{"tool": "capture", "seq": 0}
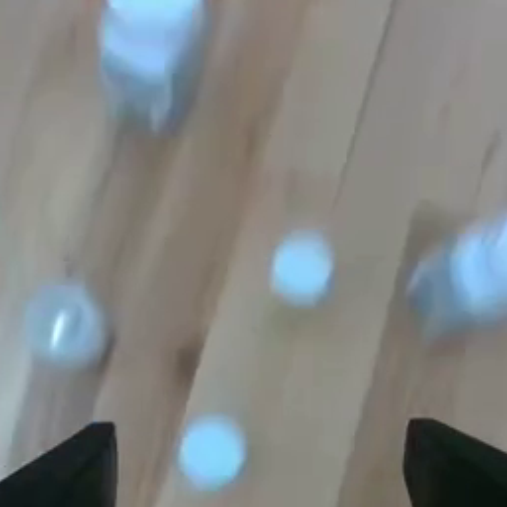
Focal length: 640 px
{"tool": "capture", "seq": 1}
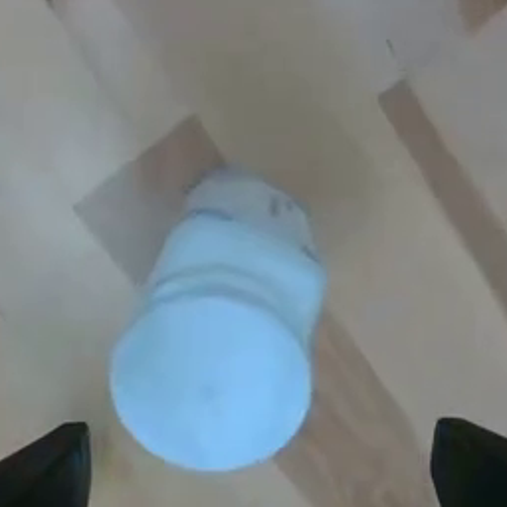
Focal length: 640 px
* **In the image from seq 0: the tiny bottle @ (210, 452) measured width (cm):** 2.8
